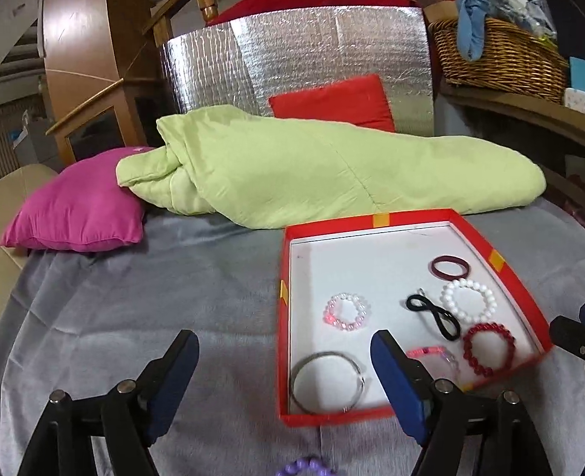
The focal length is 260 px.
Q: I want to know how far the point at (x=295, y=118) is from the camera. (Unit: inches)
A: 33.8
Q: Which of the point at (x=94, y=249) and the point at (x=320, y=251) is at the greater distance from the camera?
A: point at (x=94, y=249)
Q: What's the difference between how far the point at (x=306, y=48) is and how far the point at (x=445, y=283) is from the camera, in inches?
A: 20.0
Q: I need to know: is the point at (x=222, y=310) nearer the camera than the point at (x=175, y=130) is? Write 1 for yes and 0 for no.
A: 1
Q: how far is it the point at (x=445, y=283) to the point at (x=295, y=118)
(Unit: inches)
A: 30.6
